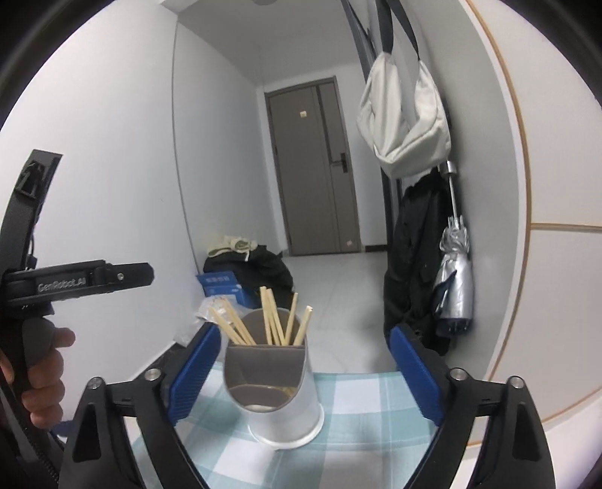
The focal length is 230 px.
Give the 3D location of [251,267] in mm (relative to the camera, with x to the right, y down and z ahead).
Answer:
(-331, 41, 1369)

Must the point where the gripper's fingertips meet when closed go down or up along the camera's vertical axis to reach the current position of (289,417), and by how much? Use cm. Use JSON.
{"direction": "down", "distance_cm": 14.3}

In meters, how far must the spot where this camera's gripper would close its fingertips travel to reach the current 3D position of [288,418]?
0.17

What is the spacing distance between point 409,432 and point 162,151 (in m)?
1.55

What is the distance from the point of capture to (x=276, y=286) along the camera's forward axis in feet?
4.65

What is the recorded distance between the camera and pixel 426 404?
70 mm

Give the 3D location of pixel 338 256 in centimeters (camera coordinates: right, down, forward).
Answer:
(33.6, -4.4, 250.4)

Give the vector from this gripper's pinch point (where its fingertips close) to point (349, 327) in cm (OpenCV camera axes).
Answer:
(23.1, 32.9, 109.5)

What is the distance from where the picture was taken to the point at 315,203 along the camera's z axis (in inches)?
98.45

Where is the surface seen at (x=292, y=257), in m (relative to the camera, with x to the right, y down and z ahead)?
(-0.169, -0.043, 2.704)

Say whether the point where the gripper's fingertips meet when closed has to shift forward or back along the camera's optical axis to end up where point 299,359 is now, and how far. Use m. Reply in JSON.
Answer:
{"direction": "forward", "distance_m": 0.125}

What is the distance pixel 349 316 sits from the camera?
1.33m

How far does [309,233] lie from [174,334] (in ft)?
6.09

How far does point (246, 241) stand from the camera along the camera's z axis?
142.9 centimetres

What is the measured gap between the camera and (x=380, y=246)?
8.055 ft

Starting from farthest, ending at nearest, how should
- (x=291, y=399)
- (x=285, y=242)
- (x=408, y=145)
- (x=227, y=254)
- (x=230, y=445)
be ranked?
1. (x=285, y=242)
2. (x=227, y=254)
3. (x=408, y=145)
4. (x=230, y=445)
5. (x=291, y=399)

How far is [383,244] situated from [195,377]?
2.53 metres

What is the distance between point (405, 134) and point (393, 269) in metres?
0.29

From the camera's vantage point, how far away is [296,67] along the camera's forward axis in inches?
77.61

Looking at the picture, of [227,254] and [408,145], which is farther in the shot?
[227,254]

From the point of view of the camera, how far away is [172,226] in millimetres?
1173

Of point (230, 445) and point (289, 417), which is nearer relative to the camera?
point (289, 417)

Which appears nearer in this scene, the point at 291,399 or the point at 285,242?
the point at 291,399

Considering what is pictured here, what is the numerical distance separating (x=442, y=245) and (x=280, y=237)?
236.6 centimetres

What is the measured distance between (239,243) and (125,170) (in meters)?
0.82

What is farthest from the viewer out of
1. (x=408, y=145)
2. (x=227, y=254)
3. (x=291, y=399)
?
(x=227, y=254)

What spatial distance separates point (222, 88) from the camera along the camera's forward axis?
5.066ft
